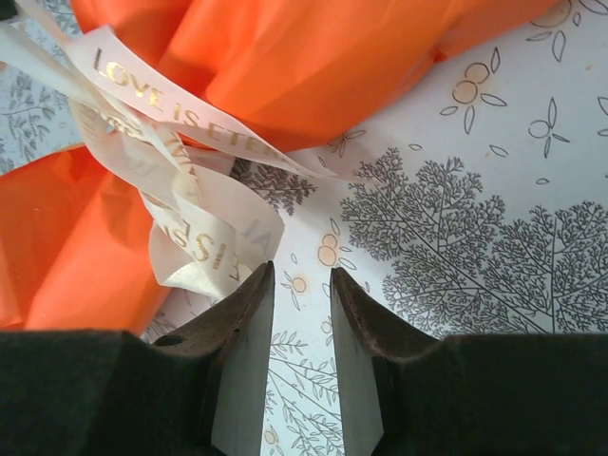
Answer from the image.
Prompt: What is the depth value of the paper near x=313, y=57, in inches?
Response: The depth of the paper near x=313, y=57 is 5.0 inches.

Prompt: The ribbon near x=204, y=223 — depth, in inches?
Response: From where the picture was taken, the ribbon near x=204, y=223 is about 5.3 inches away.

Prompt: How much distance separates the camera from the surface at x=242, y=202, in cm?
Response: Relative to the camera, the surface at x=242, y=202 sits at a depth of 15.0 centimetres.

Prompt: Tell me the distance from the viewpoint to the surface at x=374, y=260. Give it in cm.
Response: The surface at x=374, y=260 appears at a camera distance of 17.7 centimetres.

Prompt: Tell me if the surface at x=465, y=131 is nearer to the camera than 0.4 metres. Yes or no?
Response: Yes

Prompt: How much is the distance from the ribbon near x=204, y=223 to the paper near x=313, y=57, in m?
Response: Taking depth into account, the ribbon near x=204, y=223 and the paper near x=313, y=57 are 0.069 metres apart.

